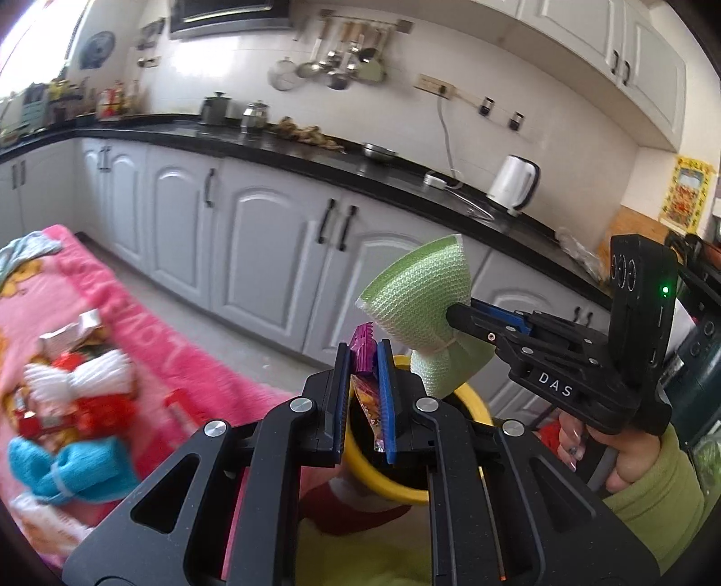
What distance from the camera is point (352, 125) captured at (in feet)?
3.50

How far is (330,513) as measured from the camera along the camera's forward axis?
42.4cm

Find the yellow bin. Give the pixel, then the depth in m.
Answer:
[468,397], 0.456 m

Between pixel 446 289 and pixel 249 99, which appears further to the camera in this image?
pixel 249 99

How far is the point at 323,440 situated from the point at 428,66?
1304mm

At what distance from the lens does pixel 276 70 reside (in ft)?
3.13

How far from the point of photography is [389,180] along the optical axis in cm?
68.3

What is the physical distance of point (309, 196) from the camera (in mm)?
690

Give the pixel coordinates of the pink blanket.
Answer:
(90, 288)

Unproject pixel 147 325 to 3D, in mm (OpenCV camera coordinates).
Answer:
(-297, 53, 300)

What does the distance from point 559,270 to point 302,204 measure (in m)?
0.72

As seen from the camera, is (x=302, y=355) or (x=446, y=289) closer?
(x=446, y=289)

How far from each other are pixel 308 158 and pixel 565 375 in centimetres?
69.2

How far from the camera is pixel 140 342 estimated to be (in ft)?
0.90

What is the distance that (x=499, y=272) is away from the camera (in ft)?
2.21

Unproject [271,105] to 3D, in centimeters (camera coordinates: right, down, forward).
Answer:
(-42.6, -87.1, 107.3)

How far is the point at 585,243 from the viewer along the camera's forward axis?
1.04 m

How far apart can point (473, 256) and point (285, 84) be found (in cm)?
112.5

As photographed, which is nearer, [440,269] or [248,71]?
[440,269]

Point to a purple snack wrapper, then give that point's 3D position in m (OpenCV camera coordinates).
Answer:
(366,383), at (0.003, 0.043, 0.118)

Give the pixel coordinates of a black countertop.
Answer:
(315, 157)
